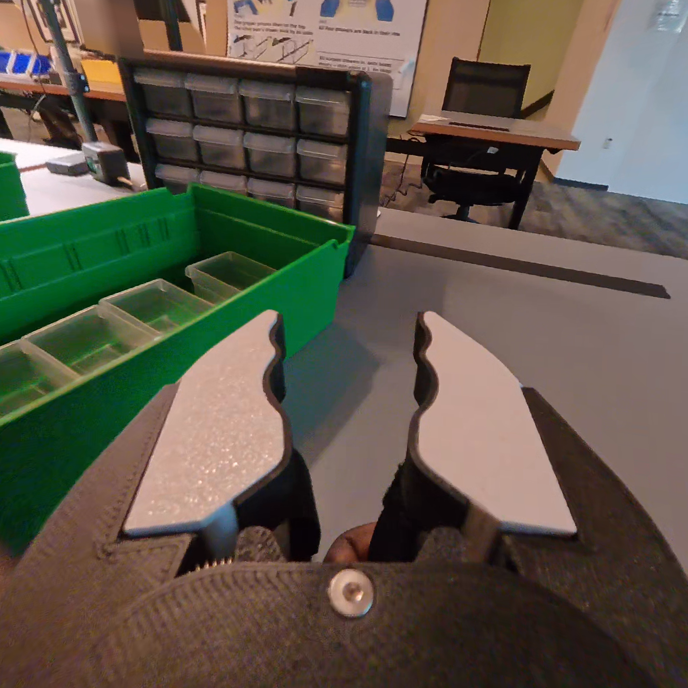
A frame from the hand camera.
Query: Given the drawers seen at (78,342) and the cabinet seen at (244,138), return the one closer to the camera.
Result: drawers
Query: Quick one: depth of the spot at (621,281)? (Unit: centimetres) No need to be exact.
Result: 52
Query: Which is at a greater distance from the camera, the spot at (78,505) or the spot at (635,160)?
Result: spot at (635,160)
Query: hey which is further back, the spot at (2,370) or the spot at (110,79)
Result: spot at (110,79)
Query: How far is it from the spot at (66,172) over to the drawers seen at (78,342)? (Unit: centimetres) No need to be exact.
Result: 62
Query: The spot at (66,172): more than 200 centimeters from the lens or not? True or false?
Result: False
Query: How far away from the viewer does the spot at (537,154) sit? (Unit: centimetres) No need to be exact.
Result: 158
